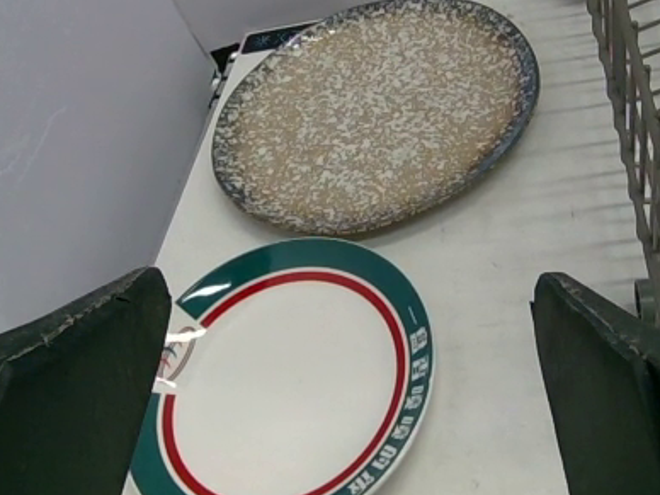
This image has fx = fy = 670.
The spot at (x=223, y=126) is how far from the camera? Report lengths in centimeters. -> 58.2
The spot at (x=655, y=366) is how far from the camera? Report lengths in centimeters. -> 8.7
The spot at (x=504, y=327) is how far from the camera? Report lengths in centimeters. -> 39.5
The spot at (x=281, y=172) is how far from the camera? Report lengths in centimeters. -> 53.6
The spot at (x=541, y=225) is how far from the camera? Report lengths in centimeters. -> 43.0
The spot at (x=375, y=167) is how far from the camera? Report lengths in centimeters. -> 50.5
